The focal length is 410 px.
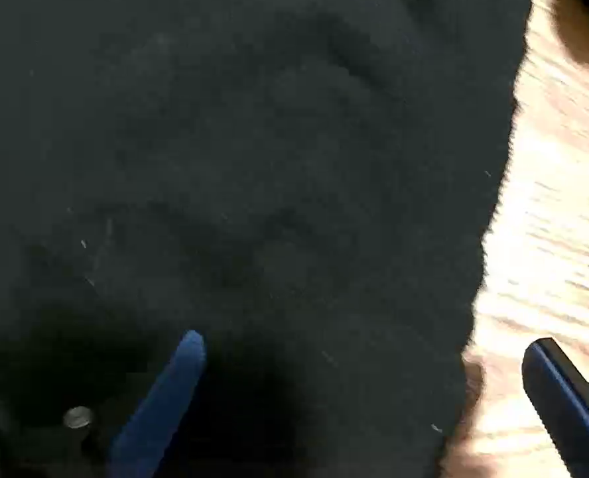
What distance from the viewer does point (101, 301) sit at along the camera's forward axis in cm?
13.0

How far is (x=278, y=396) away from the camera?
131mm

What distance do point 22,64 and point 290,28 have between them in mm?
122

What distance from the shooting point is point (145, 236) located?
136 mm

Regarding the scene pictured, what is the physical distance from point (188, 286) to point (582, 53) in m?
0.226

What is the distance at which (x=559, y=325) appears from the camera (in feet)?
0.491

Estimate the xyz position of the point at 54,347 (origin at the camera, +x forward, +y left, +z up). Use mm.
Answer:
(123, 86, -38)

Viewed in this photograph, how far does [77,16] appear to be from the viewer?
0.146m

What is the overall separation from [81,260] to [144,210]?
30 mm

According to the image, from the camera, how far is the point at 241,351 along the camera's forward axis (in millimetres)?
132

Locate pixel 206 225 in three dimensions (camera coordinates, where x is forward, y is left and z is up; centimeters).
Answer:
(13.6, 3.0, 0.4)

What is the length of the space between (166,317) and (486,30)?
17.7 cm

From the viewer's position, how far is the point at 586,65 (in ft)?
0.540

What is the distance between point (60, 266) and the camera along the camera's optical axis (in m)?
0.131

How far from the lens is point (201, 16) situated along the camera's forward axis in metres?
0.144

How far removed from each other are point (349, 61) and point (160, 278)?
104 mm

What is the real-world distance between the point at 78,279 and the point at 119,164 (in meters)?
0.044

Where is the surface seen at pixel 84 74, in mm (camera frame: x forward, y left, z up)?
(142, 88, 64)
